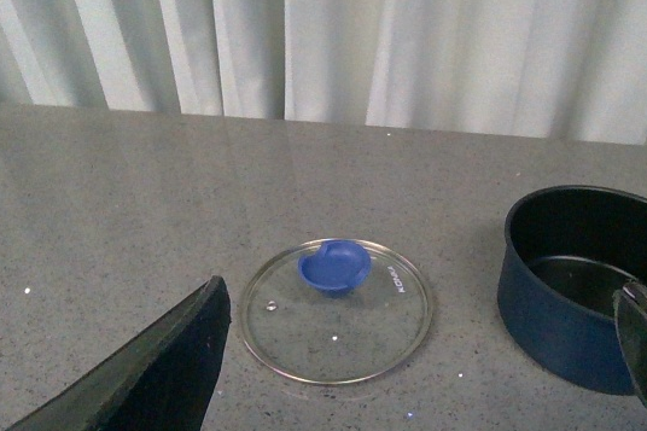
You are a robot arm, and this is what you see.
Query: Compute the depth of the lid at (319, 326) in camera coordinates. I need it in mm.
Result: 405 millimetres
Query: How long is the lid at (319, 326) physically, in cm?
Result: 16.6 centimetres
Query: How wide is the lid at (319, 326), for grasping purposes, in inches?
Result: 4.6 inches
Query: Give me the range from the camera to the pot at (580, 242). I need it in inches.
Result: 18.4 inches
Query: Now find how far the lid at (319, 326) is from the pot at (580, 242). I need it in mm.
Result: 263 millimetres
